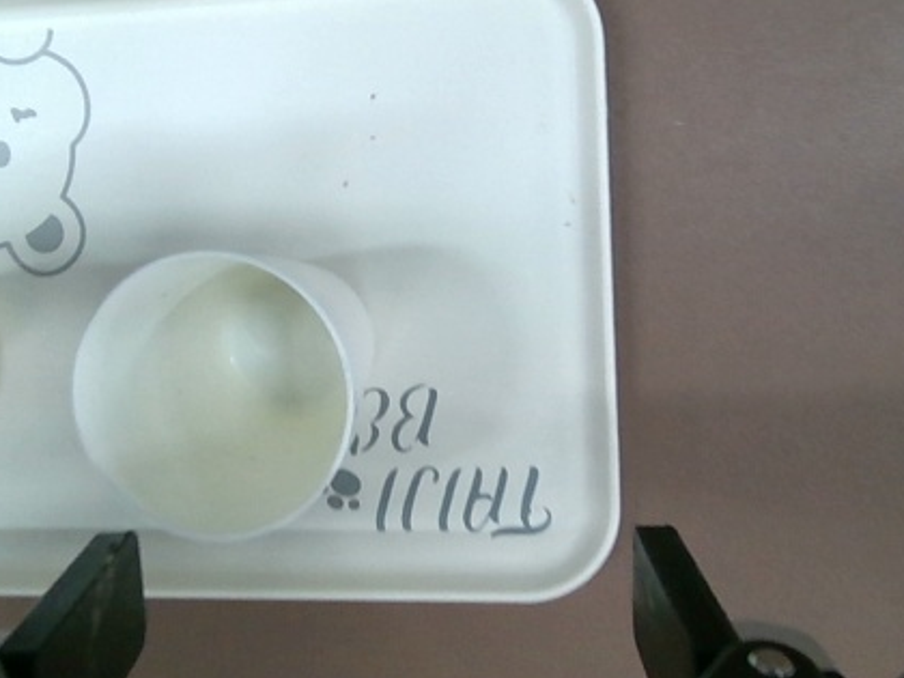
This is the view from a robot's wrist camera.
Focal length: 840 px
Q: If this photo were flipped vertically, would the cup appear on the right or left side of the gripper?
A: Left.
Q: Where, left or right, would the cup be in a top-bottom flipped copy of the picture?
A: Left.
